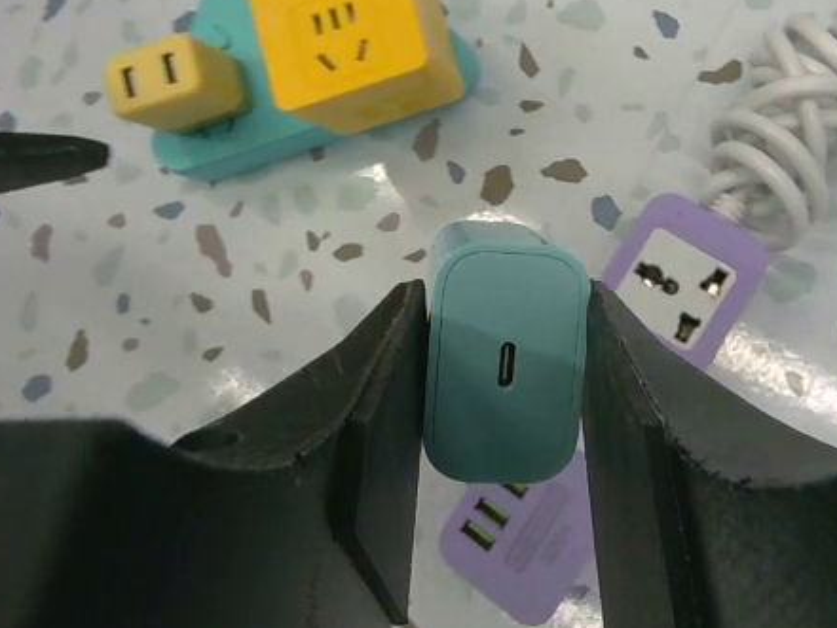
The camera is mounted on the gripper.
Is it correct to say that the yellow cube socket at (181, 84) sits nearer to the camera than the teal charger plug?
no

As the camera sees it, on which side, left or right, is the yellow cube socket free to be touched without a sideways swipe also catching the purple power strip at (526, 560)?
left

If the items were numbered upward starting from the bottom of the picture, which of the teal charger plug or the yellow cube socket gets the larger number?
the yellow cube socket

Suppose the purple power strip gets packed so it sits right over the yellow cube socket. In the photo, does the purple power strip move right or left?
left

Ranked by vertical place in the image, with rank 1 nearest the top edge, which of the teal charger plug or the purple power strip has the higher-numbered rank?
the purple power strip

